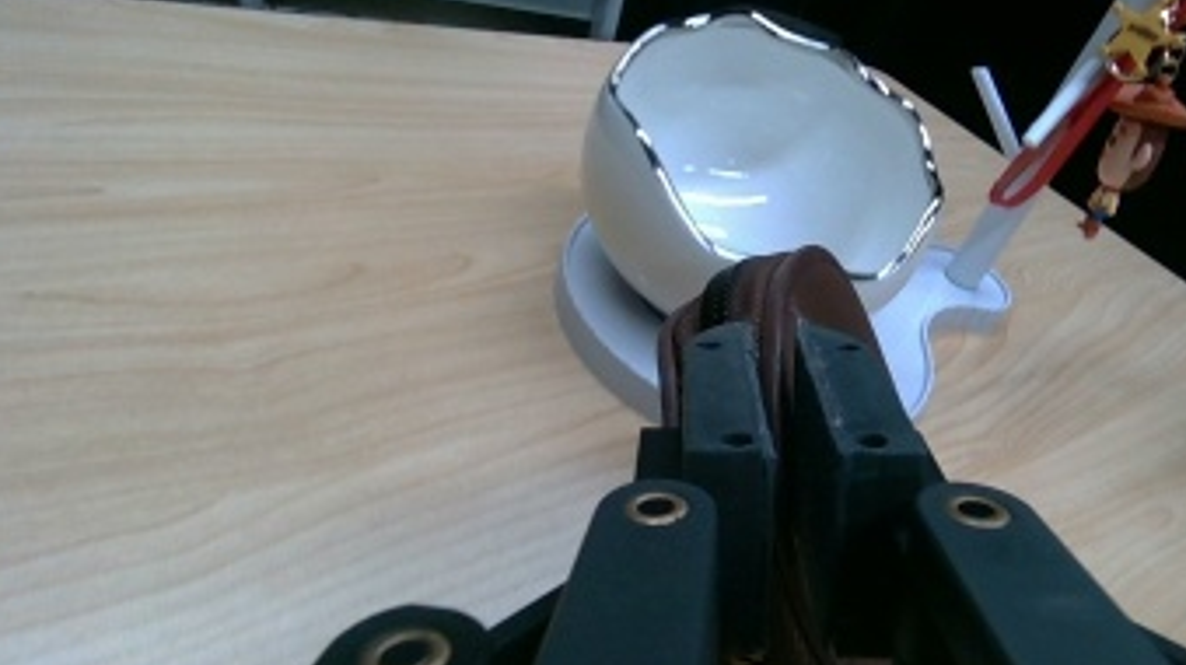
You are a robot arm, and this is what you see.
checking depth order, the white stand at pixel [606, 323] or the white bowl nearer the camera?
The white stand
